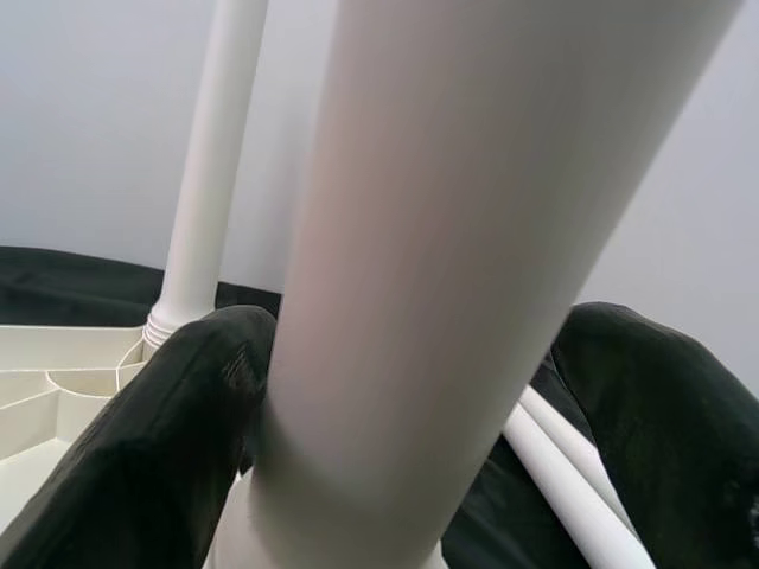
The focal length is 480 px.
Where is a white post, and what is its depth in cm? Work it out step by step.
Pixel: (187, 293)
Endpoints: (185, 171), (234, 182)
Size in pixels = sqrt((234 - 185)^2 + (182 - 171)^2) = 50 px
Real size: about 3.2 cm
Depth = focal length * real size / size in pixels = 480 * 3.2 / 50 = 30.7 cm
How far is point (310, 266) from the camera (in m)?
0.06
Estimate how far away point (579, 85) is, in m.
0.05
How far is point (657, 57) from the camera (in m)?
0.05
